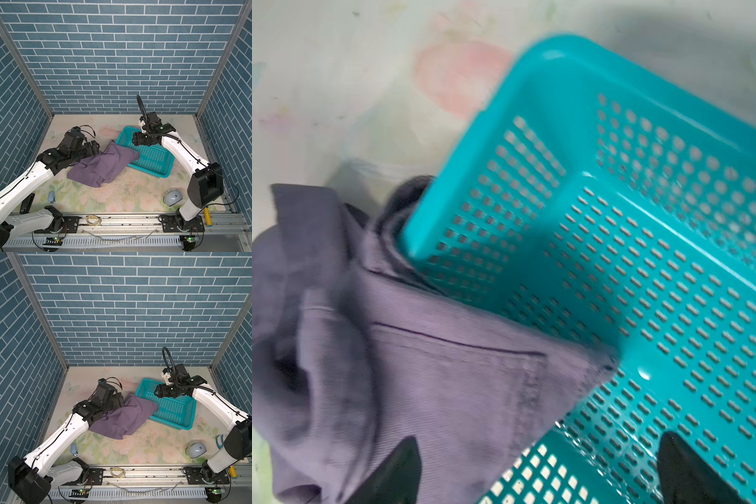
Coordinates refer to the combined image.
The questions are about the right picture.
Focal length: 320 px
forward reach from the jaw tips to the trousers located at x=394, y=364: 8.7 centimetres
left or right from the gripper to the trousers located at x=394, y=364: left
